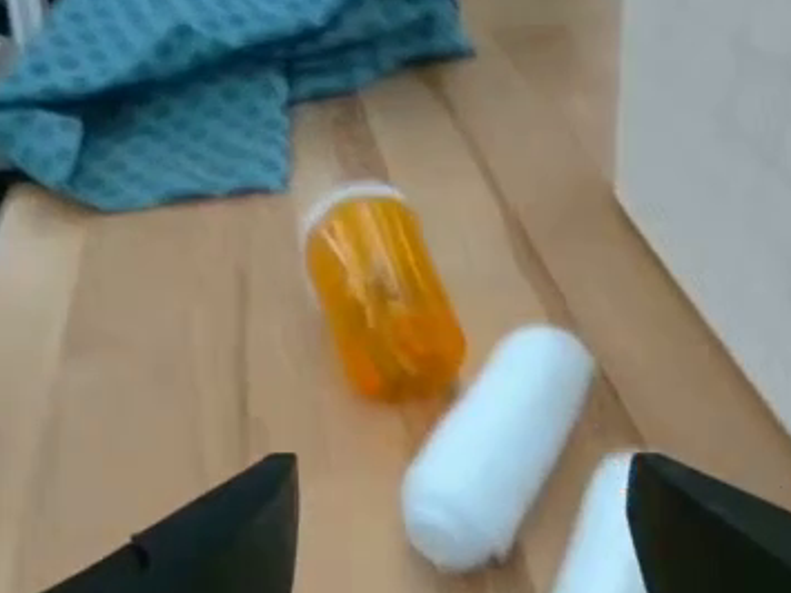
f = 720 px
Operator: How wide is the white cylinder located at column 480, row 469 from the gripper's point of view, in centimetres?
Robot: 3.2 centimetres
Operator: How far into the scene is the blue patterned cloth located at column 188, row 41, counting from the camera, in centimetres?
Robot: Roughly 35.6 centimetres from the viewpoint.
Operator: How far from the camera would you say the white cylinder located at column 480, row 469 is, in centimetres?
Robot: 18.5 centimetres from the camera.
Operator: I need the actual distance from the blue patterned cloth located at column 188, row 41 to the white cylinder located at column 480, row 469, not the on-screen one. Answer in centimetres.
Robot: roughly 28.2 centimetres
